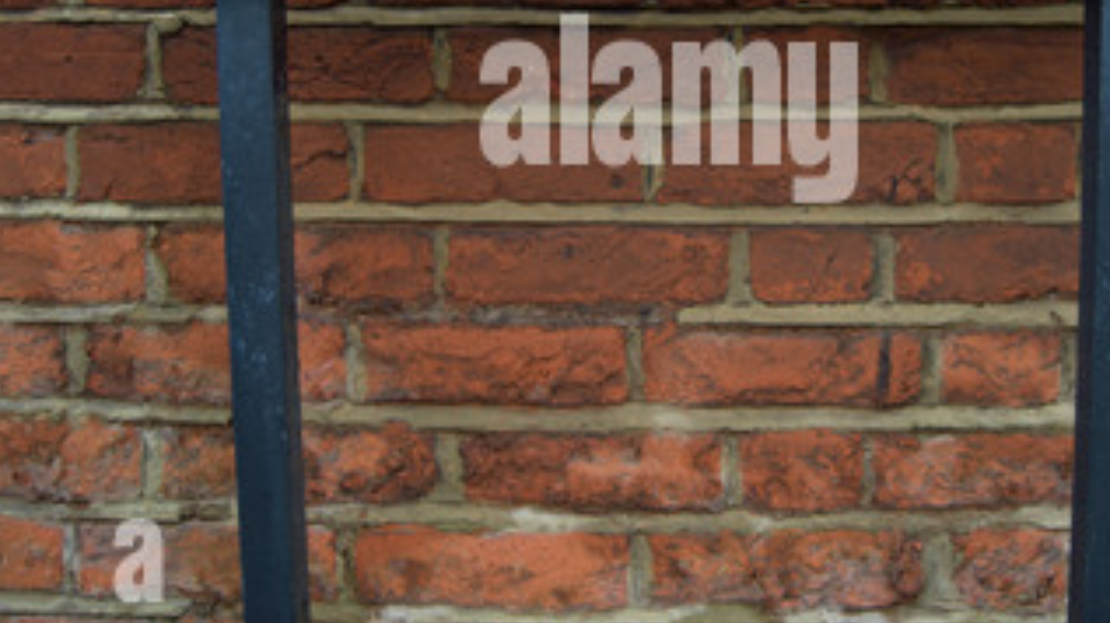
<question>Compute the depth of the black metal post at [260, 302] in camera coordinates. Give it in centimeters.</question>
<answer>93.3 cm or so.</answer>
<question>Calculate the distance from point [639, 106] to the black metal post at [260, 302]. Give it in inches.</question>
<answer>~14.5 in</answer>
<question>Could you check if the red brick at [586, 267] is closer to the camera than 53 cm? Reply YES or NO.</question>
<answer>NO</answer>
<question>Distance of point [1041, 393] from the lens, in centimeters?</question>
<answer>118.8 cm from the camera.</answer>
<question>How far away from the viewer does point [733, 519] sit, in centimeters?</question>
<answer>119.1 cm.</answer>
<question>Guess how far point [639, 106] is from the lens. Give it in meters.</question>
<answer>Looks like 1.177 m.</answer>
